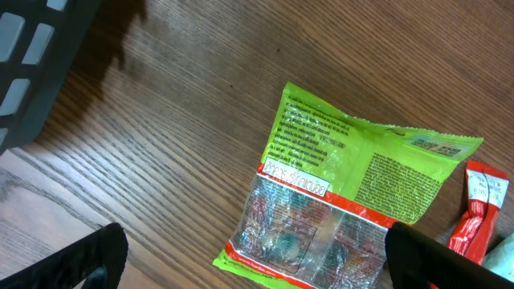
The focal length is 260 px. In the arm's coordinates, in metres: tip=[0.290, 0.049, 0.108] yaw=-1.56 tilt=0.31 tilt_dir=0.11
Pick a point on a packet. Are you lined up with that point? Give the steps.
Packet: pixel (350, 177)
Going straight down, the gripper lands at: (261, 169)
Error right in the image ≈ 0.065 m
Error up in the image ≈ -0.002 m
Image right, in the arm's axes = (cos(yaw), sin(yaw)) = (cos(-1.56), sin(-1.56)) = (0.011, -1.000)
Image up, in the arm's axes = (-sin(yaw), cos(yaw)) = (1.000, 0.011)
Move = error right × image right + error up × image up = 0.065 × (0.011, -1.000) + (-0.002) × (1.000, 0.011) = (-0.001, -0.065) m
Goal = tip + move = (0.290, 0.049) + (-0.001, -0.065) = (0.289, -0.016) m
Length of the move = √((-0.001)² + (-0.065)²) = 0.065 m
Lined up (within 0.02 m)? 0.065 ≥ 0.02, so no
